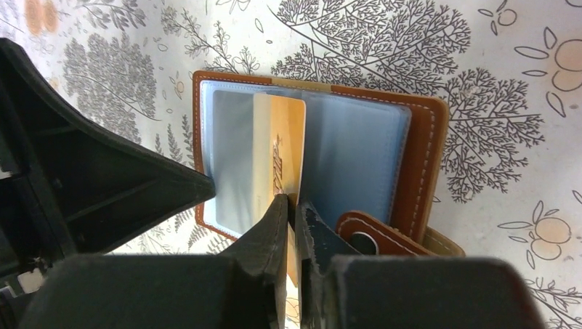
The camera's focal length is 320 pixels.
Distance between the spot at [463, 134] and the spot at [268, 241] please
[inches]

Somewhere around 3.4 in.

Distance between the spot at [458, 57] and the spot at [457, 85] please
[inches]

Somewhere around 0.4 in.

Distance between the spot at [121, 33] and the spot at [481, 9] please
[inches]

Somewhere around 9.6 in.

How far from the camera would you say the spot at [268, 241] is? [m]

About 0.092 m from the camera.

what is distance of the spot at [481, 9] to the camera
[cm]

Close to 11.2 cm.

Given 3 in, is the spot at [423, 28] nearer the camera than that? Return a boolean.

False

